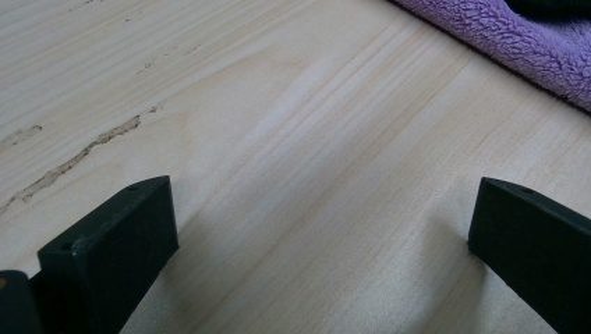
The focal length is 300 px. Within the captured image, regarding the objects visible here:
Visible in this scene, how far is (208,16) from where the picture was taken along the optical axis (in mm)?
147

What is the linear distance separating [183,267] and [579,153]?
0.483ft

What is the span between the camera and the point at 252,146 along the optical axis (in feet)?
0.374

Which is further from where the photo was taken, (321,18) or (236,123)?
(321,18)

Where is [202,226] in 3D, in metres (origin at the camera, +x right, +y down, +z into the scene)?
(-0.031, 0.020, 0.100)

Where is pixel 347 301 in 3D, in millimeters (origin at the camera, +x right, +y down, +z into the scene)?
(16, 40, 90)

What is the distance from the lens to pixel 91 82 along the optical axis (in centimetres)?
12.8

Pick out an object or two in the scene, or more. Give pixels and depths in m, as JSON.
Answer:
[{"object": "cloth", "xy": [515, 48], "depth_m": 0.124}]

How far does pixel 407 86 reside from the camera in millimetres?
127

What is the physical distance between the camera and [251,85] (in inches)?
5.01

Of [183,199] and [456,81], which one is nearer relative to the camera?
[183,199]

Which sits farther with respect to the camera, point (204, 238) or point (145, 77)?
point (145, 77)

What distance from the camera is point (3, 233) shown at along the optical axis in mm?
99

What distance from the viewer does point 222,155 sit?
0.368 feet

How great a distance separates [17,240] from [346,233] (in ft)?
0.352

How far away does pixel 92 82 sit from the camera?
128 millimetres

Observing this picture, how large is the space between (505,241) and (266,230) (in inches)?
2.62

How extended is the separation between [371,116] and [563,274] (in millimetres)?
77
